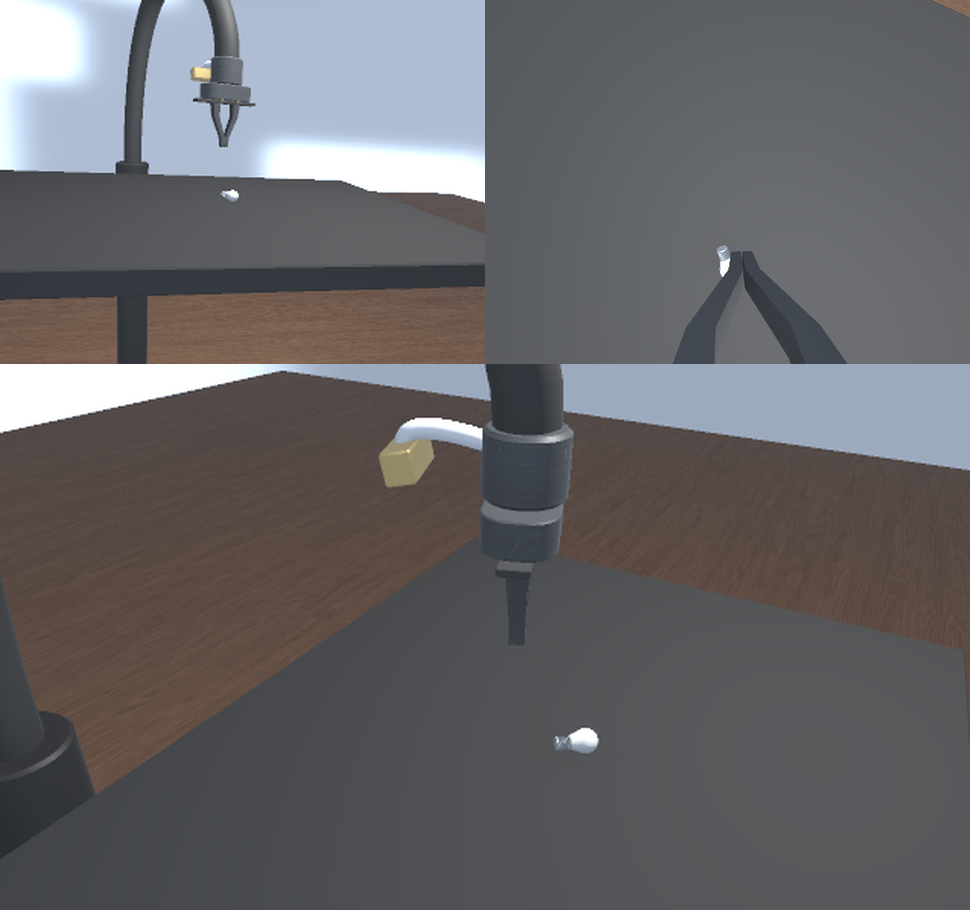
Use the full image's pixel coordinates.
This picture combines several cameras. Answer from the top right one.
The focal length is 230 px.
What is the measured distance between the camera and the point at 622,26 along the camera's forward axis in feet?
0.663

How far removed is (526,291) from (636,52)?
11.17 inches

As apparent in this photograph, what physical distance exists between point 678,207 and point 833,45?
215mm

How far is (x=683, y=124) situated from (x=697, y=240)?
12.2cm

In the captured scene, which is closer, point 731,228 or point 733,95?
point 733,95

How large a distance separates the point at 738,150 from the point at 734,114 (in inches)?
1.37

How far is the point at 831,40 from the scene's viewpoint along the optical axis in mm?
207

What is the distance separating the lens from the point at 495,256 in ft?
0.806

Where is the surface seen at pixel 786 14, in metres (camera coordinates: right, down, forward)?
(0.052, -0.149, 0.202)

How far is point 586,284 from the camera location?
0.254 metres

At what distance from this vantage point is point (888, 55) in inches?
8.27

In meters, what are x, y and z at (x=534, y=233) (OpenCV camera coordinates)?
(-0.205, 0.054, 0.241)

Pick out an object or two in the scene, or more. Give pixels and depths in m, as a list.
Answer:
- bulb (724,259): 0.233 m

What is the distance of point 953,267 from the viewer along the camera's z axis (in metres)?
0.256

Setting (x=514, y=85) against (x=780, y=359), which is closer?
(x=514, y=85)

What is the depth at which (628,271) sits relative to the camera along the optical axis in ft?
0.825

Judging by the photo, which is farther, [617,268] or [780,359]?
[780,359]

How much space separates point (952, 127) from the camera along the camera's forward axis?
0.224 m
